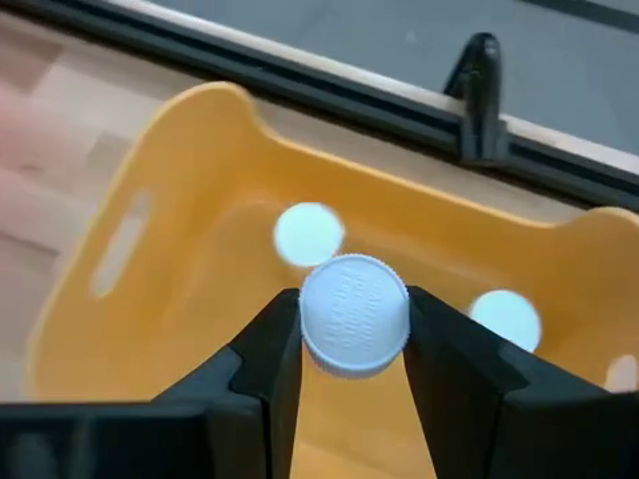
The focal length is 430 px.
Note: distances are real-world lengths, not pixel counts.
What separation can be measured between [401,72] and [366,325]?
49.15 inches

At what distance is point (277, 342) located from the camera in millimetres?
77

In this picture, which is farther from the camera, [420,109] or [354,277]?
[420,109]

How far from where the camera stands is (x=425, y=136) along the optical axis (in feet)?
0.783

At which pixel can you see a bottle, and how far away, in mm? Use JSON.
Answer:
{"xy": [353, 316], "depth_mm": 99}

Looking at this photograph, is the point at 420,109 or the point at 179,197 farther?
the point at 420,109

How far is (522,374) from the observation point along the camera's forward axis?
6.4cm

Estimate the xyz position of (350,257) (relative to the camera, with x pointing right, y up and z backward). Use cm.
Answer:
(0.7, -0.4, -10.3)

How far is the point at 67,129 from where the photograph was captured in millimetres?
256

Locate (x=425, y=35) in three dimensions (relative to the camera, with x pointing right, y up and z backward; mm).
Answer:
(309, 597, -1264)

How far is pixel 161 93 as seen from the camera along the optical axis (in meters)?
0.262

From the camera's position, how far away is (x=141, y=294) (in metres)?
0.195

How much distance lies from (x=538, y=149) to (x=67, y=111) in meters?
0.271

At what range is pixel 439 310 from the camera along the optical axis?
0.091 meters

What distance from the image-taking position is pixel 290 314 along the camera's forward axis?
0.089 m

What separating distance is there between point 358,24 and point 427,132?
118.9 cm

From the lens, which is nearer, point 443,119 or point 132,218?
point 132,218

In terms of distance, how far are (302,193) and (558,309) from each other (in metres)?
0.134
